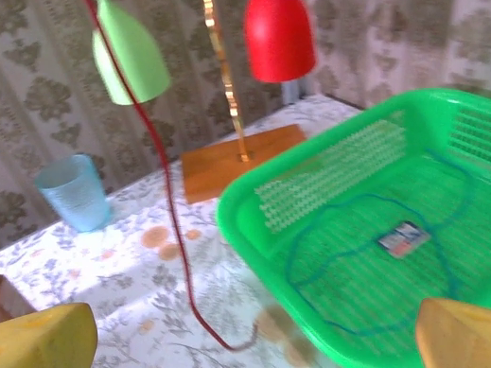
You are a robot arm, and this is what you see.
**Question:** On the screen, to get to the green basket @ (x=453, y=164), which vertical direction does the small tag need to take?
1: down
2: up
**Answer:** 2

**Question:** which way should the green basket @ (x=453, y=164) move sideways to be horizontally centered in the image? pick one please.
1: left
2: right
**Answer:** 1

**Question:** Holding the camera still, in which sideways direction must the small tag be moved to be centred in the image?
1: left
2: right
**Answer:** 1

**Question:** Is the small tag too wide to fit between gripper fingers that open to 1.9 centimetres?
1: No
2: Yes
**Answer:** 2

